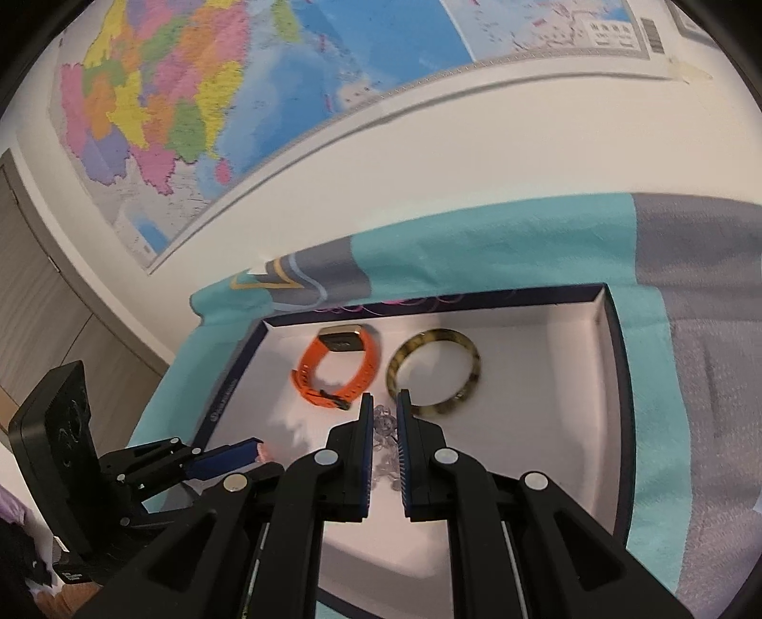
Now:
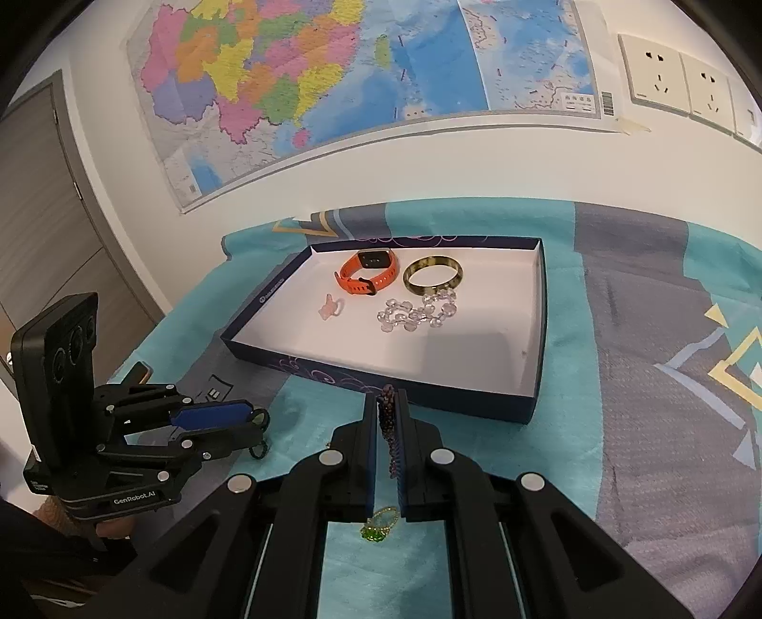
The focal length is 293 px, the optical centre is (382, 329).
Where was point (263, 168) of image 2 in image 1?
[199, 218]
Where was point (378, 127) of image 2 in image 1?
[310, 130]
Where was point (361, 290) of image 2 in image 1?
[328, 406]
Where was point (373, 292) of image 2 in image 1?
[345, 406]
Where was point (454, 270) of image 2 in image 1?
[466, 358]
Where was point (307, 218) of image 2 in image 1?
[263, 270]
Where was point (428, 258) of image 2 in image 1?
[422, 335]
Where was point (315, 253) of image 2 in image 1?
[271, 328]
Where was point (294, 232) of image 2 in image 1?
[254, 287]
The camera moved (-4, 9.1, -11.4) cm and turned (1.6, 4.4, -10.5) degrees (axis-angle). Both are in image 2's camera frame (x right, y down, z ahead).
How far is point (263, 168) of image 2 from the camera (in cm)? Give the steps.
Match in image 1: (199, 218)
Lens distortion: too large to triangulate
Depth ≈ 43.4 cm
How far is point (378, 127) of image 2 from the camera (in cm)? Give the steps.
Match in image 1: (310, 130)
Lens distortion: too large to triangulate
Depth ≈ 31.8 cm
